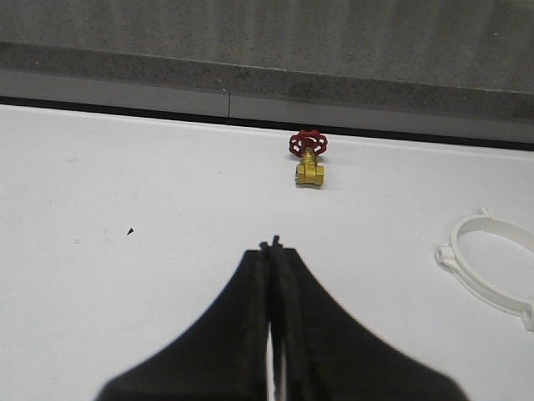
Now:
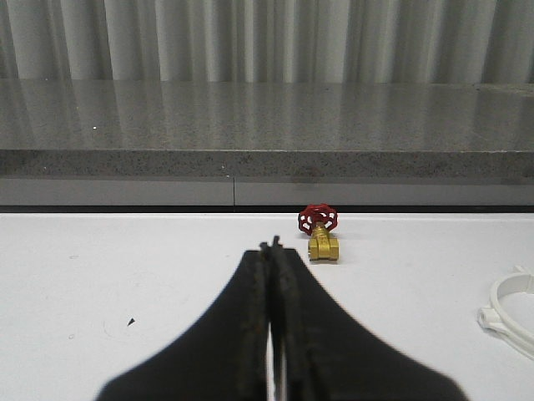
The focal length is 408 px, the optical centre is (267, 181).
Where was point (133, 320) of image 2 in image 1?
[132, 230]
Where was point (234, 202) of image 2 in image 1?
[228, 114]
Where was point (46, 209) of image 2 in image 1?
[40, 104]
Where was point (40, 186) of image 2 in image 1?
[33, 81]
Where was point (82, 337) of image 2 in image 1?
[86, 243]
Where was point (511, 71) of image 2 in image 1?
out of view
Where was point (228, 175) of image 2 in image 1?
[224, 88]
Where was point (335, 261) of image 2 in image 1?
[319, 187]
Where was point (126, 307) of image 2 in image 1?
[125, 216]
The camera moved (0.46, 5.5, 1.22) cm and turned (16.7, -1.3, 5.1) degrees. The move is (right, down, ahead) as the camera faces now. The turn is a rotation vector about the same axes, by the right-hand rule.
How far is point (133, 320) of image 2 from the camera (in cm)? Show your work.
In image 1: (132, 230)
Lens distortion: small
Corrected for the turn = (132, 230) rotated by (-16.7, 1.3, -5.1) degrees = (142, 371)
Disparity in y = 371 - 320 = 51 px
Pixels from centre = 371 - 181 = 190 px
Depth = (focal length × move down - pixels from centre × move ahead) / disparity = (408 × 5.5 - 190 × 1.22) / 51 = (2244 - 231.8) / 51 = 2012.2 / 51 = 39.5 cm
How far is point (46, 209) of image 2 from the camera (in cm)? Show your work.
In image 1: (40, 104)
Lens distortion: small
Corrected for the turn = (40, 104) rotated by (-16.7, 1.3, -5.1) degrees = (53, 244)
Disparity in y = 244 - 209 = 35 px
Pixels from centre = 244 - 181 = 63 px
Depth = (focal length × move down - pixels from centre × move ahead) / disparity = (408 × 5.5 - 63 × 1.22) / 35 = (2244 - 76.86) / 35 = 2167.14 / 35 = 61.9 cm
